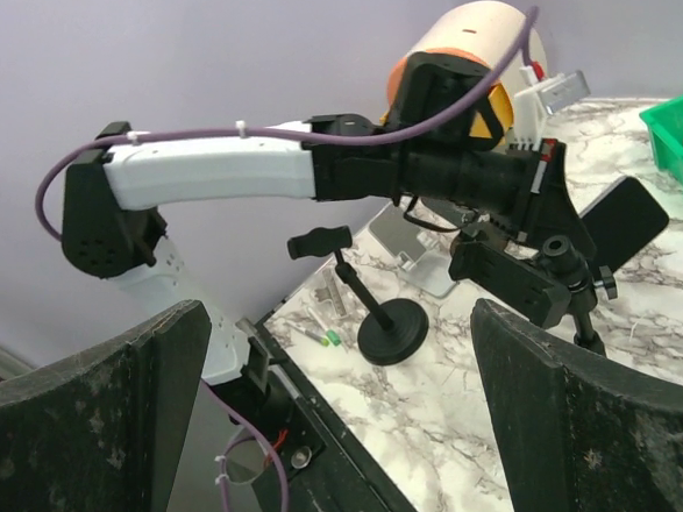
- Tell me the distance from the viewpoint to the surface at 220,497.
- It's 63.5cm away.
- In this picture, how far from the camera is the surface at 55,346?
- Estimated at 76.9cm.
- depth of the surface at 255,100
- That's 80.5cm.
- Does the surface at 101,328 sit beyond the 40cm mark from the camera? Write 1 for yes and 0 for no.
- 1
